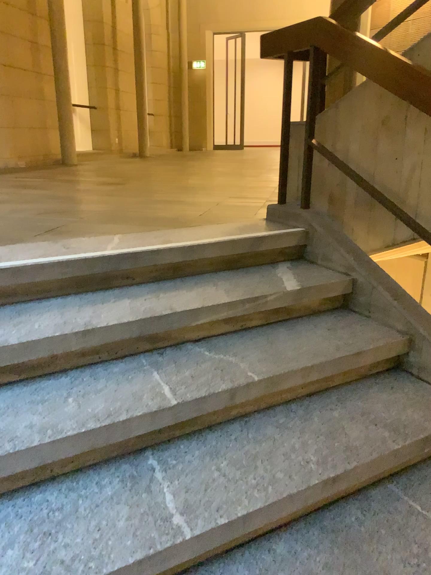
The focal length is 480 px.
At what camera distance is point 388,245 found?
216 cm

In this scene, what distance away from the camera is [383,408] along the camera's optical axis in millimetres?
1639

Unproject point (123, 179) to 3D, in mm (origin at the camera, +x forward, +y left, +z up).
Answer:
(4152, 793, 883)

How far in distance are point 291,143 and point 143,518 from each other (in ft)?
6.81

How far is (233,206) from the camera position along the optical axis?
2.96 meters

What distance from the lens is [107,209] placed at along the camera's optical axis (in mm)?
2873

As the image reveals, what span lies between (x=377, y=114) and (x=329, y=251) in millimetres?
631

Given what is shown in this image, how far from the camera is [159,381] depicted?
1.51 metres

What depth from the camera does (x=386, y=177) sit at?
2115mm

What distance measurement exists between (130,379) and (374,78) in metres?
1.45

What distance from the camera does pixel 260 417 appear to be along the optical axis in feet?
5.21

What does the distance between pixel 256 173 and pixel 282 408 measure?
3075 millimetres

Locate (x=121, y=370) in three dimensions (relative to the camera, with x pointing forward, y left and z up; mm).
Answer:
(1583, 310, -297)

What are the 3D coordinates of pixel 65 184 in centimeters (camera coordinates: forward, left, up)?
(391, 122, 79)

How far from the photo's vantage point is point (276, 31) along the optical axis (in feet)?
7.45

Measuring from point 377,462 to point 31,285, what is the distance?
52.0 inches

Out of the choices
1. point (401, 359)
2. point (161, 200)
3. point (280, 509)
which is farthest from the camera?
point (161, 200)

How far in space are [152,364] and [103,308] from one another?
0.28 meters

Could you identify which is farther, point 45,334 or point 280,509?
point 45,334

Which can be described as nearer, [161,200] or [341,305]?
[341,305]

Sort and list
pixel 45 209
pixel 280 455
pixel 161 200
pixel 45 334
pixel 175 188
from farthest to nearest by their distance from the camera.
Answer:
1. pixel 175 188
2. pixel 161 200
3. pixel 45 209
4. pixel 45 334
5. pixel 280 455

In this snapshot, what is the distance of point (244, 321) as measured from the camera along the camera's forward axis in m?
1.89
